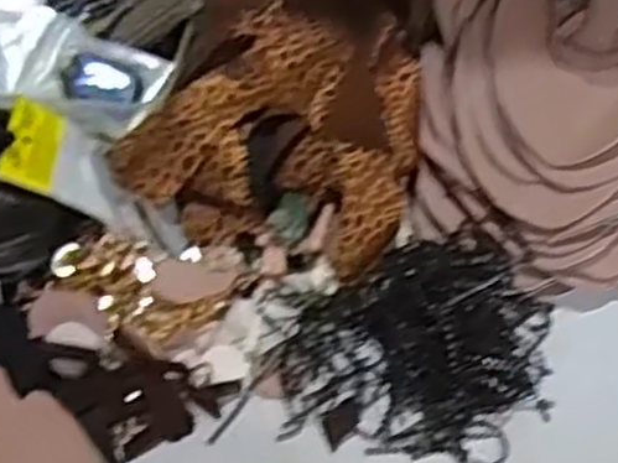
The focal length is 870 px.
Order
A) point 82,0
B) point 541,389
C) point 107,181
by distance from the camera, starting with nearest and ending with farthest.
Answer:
point 541,389 < point 107,181 < point 82,0

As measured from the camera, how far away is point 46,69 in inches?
26.39

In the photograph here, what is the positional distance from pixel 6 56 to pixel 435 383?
0.38m

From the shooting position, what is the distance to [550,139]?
58.9 centimetres

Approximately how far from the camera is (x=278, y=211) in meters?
0.60

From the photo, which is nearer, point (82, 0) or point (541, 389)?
point (541, 389)

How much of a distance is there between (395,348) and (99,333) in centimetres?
18.3

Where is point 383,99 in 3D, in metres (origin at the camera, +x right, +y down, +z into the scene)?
(0.053, -0.089, 0.615)

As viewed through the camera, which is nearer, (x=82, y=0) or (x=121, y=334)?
(x=121, y=334)

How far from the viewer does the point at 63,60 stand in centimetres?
67.3

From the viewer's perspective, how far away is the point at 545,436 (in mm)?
524

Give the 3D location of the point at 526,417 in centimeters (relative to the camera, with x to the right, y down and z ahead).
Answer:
(13.8, 11.8, 53.3)

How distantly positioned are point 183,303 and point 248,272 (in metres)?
0.05

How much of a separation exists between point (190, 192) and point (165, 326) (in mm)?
89

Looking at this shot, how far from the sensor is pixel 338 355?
1.891ft

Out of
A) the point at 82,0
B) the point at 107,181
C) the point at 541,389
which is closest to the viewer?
the point at 541,389

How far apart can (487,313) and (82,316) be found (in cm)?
25.2

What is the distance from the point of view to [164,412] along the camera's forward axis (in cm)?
55.8

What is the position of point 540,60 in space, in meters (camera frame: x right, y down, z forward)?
(0.169, -0.125, 0.636)

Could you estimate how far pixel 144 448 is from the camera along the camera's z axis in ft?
1.80

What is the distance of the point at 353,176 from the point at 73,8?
25.8cm

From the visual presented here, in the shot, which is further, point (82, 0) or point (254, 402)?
point (82, 0)

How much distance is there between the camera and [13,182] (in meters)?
0.57
